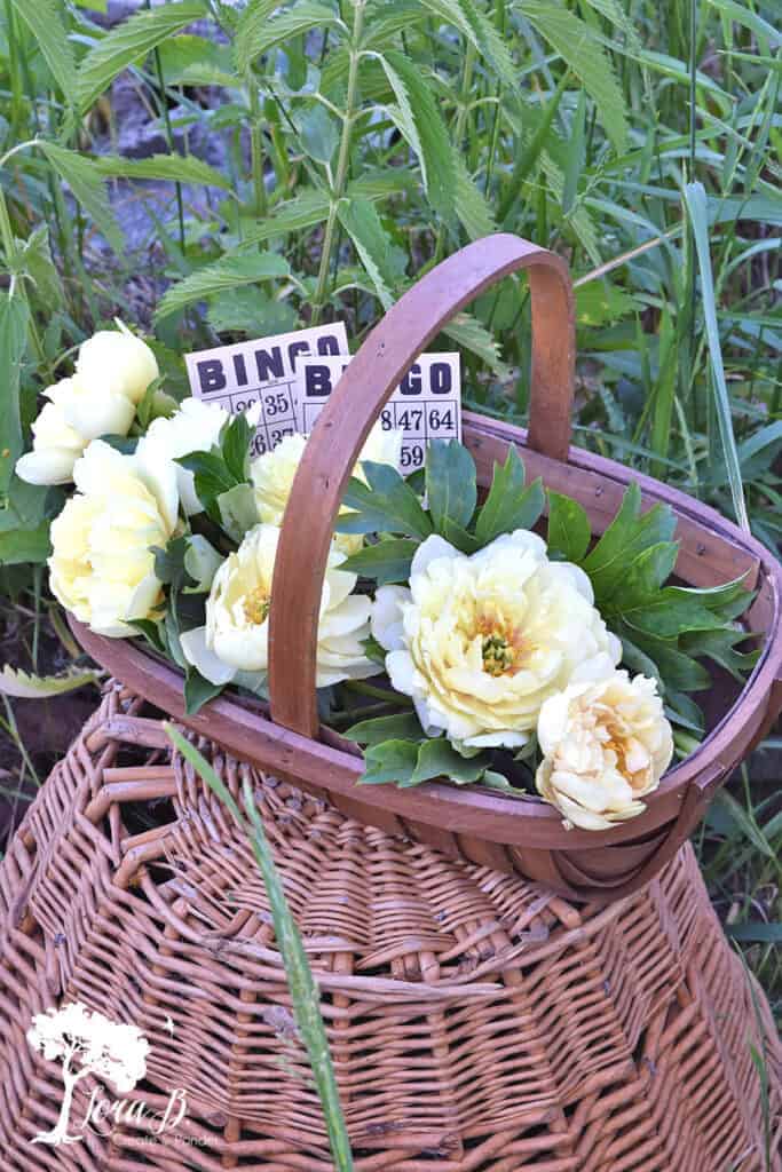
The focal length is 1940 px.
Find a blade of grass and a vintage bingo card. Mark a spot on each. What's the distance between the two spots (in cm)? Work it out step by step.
Blade of grass: at (716, 347), depth ≈ 159.0 cm
Vintage bingo card: at (404, 405), depth ≈ 155.8 cm
Difference in the image plane ≈ 26.0 cm
Depth difference = 159.0 − 155.8 = 3.2 cm
Distance = √(difference in the image plane² + depth difference²) = √(26.0² + 3.2²) = 26.2 cm
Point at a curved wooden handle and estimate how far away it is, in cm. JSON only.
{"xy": [363, 412], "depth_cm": 124.8}
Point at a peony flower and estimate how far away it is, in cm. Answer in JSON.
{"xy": [489, 638], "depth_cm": 131.5}
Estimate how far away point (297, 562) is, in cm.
125.7
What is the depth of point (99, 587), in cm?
137.0
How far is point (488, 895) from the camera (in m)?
1.372
